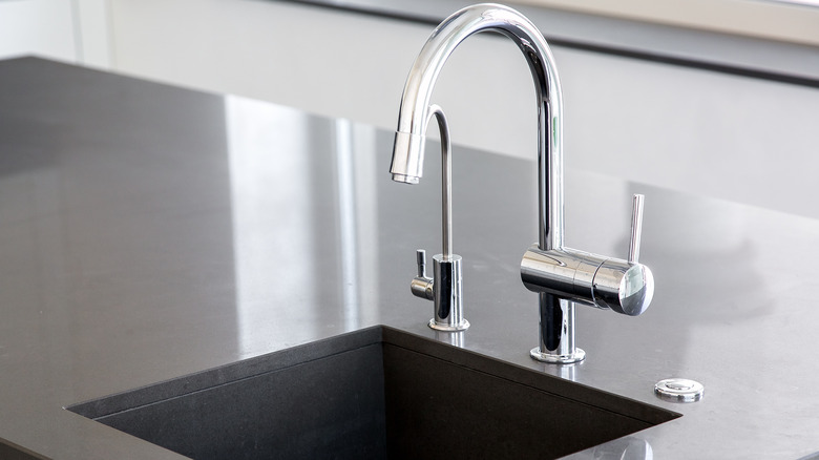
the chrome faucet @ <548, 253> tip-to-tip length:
0.35 m
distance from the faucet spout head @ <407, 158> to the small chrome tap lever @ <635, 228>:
0.25 m
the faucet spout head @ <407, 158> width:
0.03 m
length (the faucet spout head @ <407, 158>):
0.04 m
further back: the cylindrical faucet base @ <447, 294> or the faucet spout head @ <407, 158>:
The cylindrical faucet base
